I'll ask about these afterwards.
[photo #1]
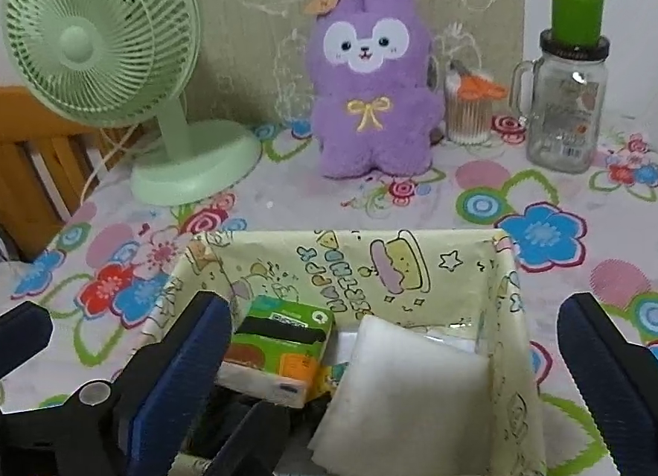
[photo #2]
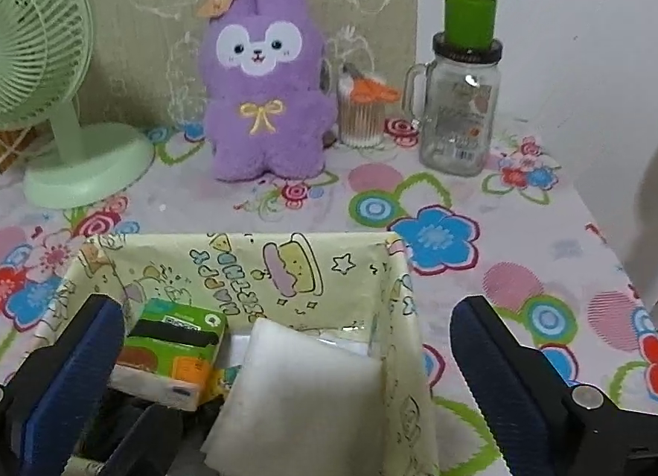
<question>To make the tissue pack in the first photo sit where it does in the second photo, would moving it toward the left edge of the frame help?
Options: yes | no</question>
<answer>yes</answer>
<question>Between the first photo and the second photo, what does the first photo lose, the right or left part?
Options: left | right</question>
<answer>right</answer>
